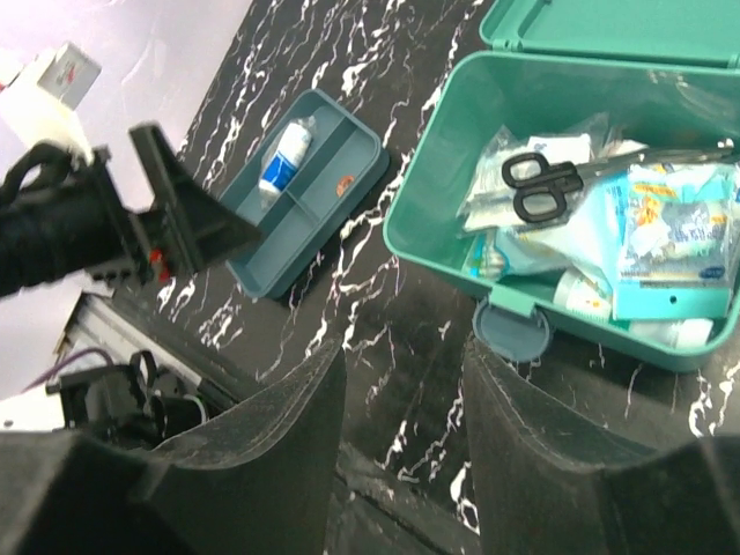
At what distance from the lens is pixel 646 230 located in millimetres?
297

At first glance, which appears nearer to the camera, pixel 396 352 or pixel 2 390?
pixel 396 352

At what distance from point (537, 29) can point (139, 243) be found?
33.0 centimetres

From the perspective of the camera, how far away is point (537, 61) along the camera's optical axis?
1.060ft

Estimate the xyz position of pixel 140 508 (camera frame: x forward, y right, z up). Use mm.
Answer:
(42, -19, -19)

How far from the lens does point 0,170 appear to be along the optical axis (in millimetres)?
616

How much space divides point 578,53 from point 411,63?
253 millimetres

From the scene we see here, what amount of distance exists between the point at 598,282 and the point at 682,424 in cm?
11.8

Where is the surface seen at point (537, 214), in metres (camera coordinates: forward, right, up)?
(0.318, 0.109, 0.041)

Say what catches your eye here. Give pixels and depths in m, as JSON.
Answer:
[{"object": "open medicine kit", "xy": [433, 174], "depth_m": 0.371}]

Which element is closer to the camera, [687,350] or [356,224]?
[687,350]

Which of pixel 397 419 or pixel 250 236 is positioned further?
pixel 397 419

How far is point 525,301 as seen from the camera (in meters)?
0.281

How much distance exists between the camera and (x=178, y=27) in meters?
0.714

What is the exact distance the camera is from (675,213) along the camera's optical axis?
295 mm

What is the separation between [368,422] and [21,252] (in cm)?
29.1

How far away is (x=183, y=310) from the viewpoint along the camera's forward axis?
63.8 cm

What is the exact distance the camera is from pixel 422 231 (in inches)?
15.01
